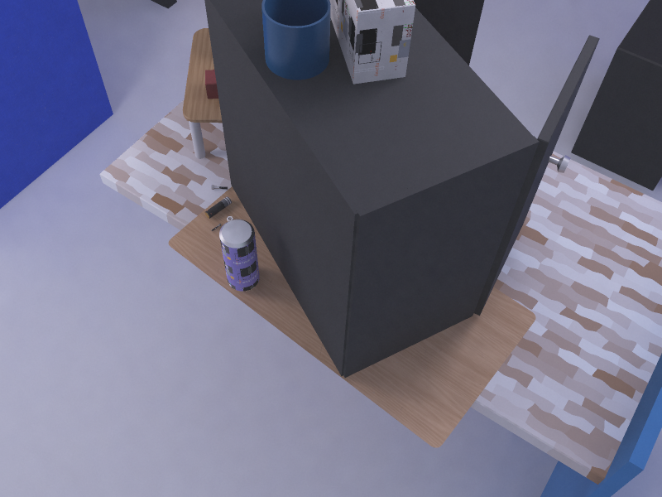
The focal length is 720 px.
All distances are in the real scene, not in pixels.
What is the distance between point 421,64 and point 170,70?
1655 millimetres

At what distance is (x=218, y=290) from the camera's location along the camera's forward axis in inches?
75.06

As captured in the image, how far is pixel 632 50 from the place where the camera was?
1865 millimetres

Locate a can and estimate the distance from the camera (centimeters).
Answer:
(240,254), 108.4 centimeters

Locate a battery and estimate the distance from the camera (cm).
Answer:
[218, 207], 125.6 cm

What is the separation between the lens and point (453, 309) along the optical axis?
1097 mm

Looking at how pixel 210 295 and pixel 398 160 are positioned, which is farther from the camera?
pixel 210 295

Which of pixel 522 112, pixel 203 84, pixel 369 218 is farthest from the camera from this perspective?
pixel 522 112

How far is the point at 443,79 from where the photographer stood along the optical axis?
2.874 feet

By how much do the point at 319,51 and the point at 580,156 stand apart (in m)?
1.556

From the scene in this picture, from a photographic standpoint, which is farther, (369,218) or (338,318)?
(338,318)

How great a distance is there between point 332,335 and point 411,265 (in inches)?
7.97

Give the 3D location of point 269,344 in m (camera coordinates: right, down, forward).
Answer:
(-0.156, 0.242, 1.821)

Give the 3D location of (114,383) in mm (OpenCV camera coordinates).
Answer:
(-527, 328, 1753)

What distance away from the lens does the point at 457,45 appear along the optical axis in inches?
47.69

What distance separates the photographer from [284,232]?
1.073 m

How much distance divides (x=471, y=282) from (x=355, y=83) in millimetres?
355

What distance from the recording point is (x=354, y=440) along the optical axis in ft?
5.532

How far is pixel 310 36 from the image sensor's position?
0.821 meters
